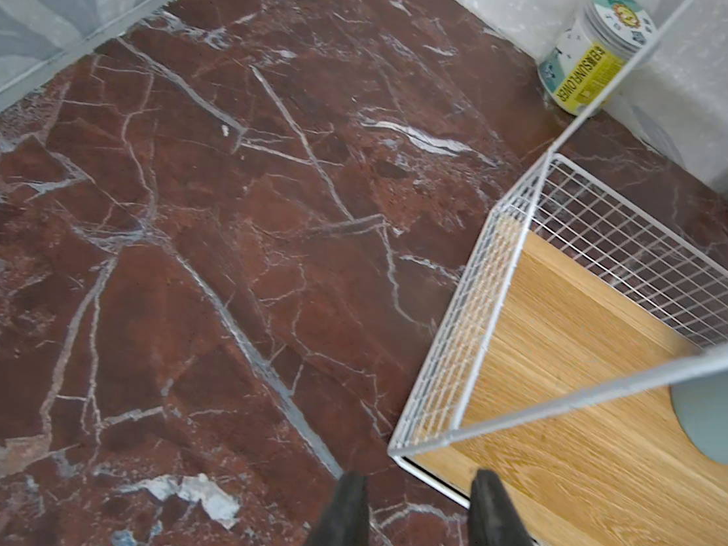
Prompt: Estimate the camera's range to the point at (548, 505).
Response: around 267 millimeters

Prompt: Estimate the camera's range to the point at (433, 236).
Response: around 331 millimeters

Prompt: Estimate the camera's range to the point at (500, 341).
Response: around 301 millimeters

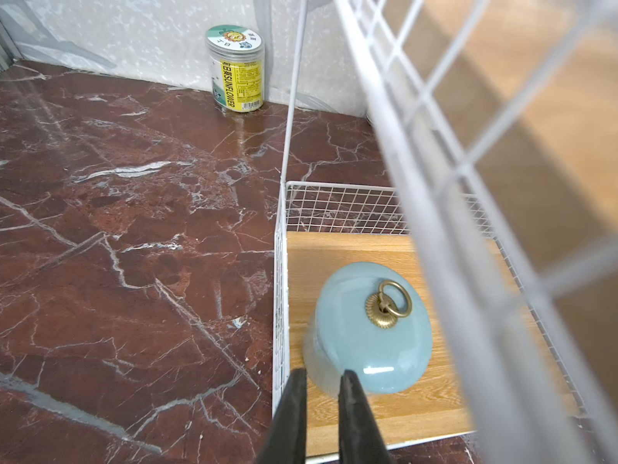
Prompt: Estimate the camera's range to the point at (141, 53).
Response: around 434 millimeters

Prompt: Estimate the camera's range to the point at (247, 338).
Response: around 249 millimeters

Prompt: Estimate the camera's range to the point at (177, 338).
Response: around 241 millimeters

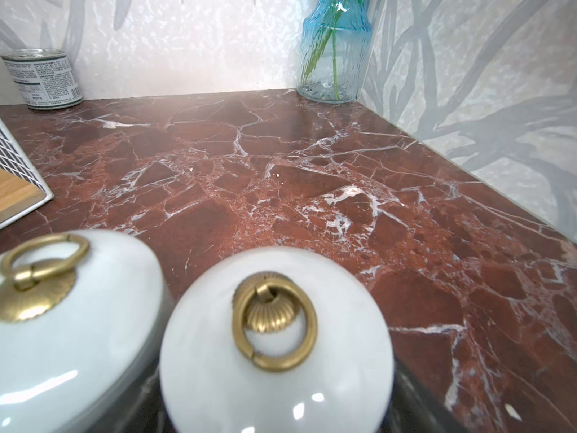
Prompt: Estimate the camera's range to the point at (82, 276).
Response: around 79 millimeters

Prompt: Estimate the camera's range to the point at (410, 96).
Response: around 493 millimeters

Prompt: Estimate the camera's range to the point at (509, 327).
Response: around 186 millimeters

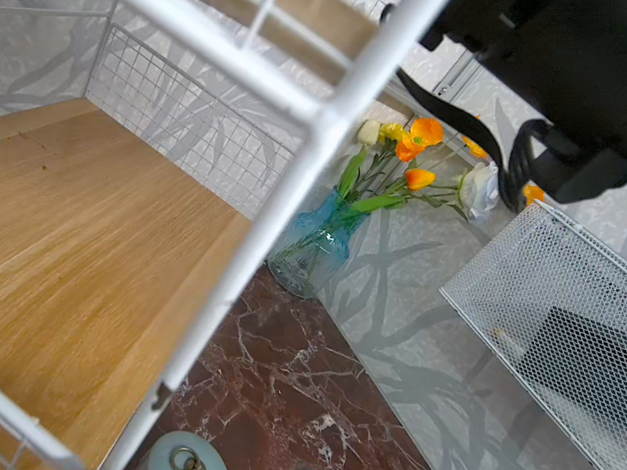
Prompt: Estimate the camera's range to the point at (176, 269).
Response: around 272 millimeters

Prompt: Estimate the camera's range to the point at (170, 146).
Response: around 651 millimeters

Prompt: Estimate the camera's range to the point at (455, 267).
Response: around 883 millimeters

